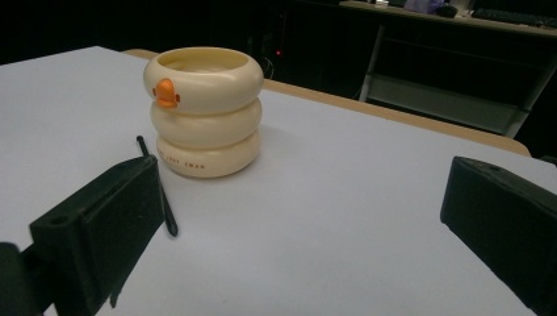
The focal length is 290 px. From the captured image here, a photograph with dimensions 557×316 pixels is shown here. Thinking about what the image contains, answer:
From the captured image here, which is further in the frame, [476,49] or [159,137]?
[476,49]

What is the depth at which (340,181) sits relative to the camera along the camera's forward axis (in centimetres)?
27.9

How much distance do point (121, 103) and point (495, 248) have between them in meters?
0.427

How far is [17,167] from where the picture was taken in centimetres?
26.2

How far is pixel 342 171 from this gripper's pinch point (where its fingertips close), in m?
0.189

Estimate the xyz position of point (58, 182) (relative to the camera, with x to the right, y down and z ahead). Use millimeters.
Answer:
(-194, 22, 251)

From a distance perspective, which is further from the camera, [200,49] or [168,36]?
[168,36]

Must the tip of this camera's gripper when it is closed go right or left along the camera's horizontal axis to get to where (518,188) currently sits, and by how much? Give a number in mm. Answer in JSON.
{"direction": "right", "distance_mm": 48}

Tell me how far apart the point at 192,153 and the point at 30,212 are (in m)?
0.130

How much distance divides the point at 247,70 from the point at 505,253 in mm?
207

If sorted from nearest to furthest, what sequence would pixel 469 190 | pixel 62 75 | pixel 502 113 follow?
1. pixel 469 190
2. pixel 62 75
3. pixel 502 113

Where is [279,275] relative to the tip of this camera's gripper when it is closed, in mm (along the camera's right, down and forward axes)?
(-8, 72, 78)

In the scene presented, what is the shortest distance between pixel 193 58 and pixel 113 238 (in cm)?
24.8

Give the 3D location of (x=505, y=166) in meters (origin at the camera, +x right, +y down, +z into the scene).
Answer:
(0.259, 0.010, 0.323)

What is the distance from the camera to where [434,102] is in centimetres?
151.5

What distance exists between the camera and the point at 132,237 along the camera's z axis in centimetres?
7.1

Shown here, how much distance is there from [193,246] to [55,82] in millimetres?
402

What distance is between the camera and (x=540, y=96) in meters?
1.257

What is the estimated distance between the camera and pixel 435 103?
1511mm

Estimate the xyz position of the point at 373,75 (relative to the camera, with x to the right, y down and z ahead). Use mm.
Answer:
(540, -462, 1608)

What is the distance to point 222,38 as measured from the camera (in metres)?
1.486

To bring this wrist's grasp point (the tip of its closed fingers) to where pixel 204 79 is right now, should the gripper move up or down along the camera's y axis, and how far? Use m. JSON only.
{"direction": "up", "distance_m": 0.065}

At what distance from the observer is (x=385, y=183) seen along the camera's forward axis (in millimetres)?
281

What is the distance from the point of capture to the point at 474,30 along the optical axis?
2.940ft

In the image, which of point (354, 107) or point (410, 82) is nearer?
point (354, 107)

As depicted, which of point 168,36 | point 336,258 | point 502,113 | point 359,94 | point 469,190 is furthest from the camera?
point 359,94

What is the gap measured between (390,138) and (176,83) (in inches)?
10.41
